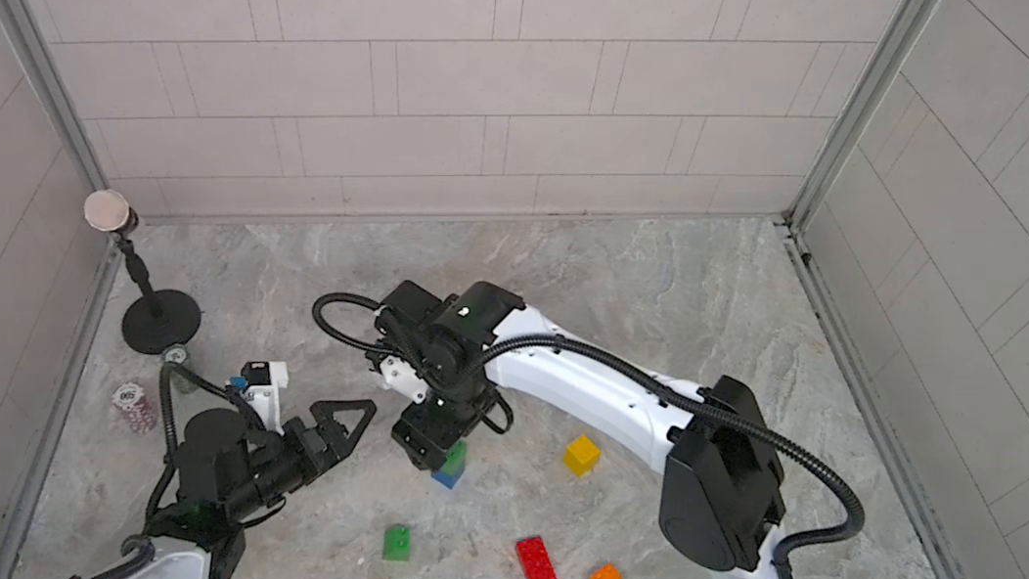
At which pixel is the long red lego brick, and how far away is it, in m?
(534, 556), 0.842 m
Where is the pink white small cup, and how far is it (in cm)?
(142, 419), 93.4 cm
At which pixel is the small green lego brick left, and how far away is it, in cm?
(396, 544), 84.6 cm
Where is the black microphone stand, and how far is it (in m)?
(165, 322), 1.060 m
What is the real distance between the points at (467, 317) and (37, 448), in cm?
69.3
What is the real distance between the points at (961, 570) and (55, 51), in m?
1.357
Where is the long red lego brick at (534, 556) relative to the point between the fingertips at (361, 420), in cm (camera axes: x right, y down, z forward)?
20.1, 16.1, 0.9
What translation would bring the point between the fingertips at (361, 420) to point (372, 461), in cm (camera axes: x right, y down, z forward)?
0.4, 7.4, 10.4
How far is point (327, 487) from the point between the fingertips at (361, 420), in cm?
13.7
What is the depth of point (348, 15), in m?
0.970
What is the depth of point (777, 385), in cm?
100.8
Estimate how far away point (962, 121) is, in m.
0.921
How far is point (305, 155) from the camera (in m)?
1.154
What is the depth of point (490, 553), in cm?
85.9
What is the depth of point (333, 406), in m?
0.758
